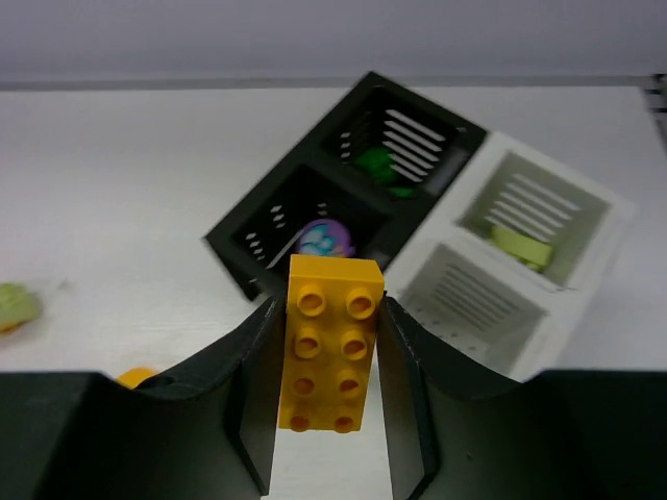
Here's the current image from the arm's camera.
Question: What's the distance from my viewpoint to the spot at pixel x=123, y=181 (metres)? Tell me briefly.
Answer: 0.446 meters, roughly.

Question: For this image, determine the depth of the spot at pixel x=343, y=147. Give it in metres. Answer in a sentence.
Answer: I'd estimate 0.330 meters.

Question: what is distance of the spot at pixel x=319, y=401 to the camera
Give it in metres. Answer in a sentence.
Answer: It's about 0.148 meters away.

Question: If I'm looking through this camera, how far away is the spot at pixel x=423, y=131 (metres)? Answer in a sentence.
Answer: It's roughly 0.322 meters from the lens.

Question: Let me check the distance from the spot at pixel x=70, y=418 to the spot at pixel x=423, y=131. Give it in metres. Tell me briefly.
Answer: Somewhere around 0.321 meters.

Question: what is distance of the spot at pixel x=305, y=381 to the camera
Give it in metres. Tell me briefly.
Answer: Roughly 0.144 meters from the viewpoint.

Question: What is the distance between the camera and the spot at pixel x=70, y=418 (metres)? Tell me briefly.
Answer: Roughly 0.035 meters from the viewpoint.

